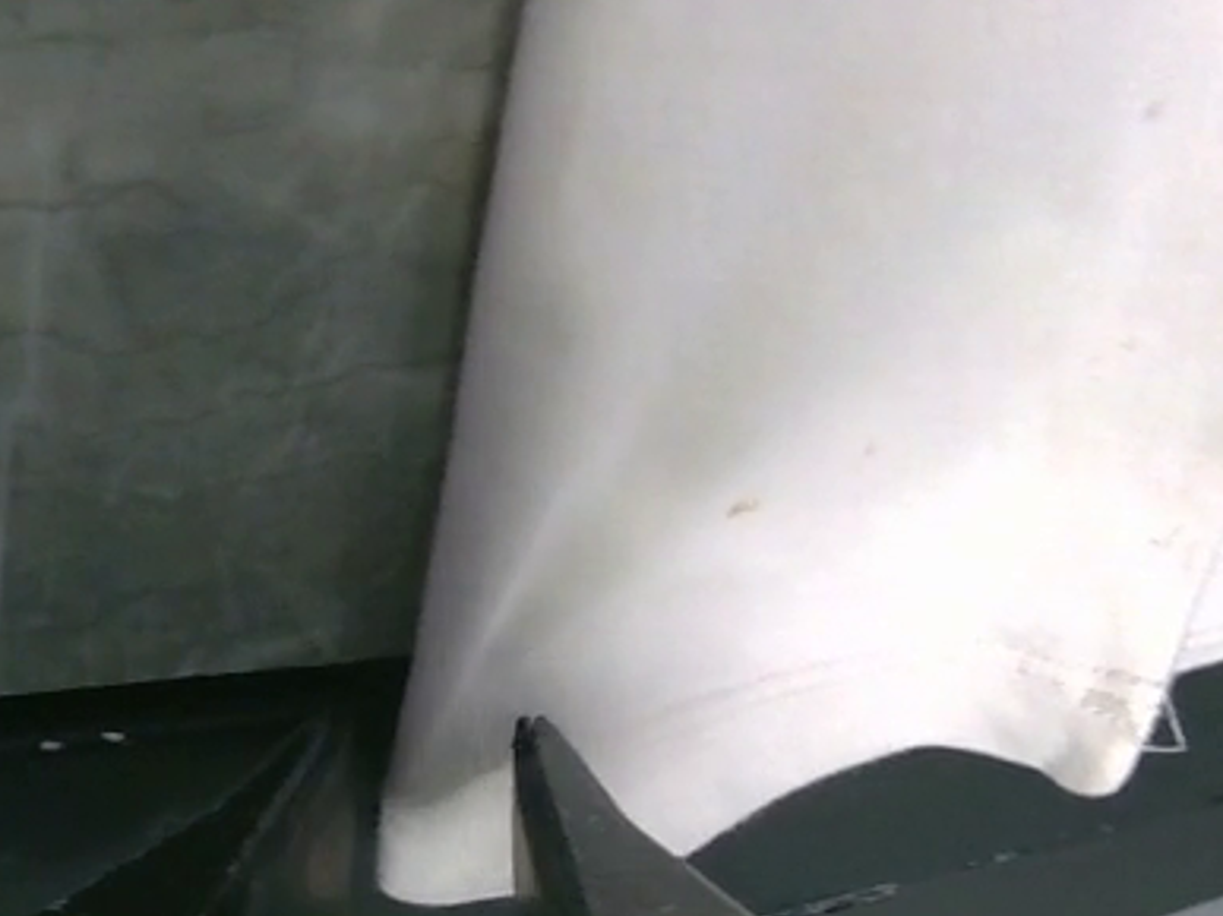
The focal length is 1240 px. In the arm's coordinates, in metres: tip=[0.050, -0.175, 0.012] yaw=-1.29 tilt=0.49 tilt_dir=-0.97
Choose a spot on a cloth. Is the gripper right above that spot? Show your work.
Cloth: pixel (984, 307)
Going straight down, the gripper lands at: (429, 739)
Error right in the image ≈ 0.072 m
Error up in the image ≈ 0.042 m
Image right, in the arm's axes = (cos(yaw), sin(yaw)) = (cos(-1.29), sin(-1.29)) = (0.277, -0.961)
Image up, in the arm's axes = (-sin(yaw), cos(yaw)) = (0.961, 0.277)
Move = error right * image right + error up * image up = 0.072 * (0.277, -0.961) + 0.042 * (0.961, 0.277) = (0.060, -0.058) m
Goal = tip + move = (0.050, -0.175) + (0.060, -0.058) = (0.110, -0.233) m
Length of the move = sqrt(0.060^2 + (-0.058)^2) = 0.083 m
Lined up (within 0.02 m)? 0.083 >= 0.02, so no
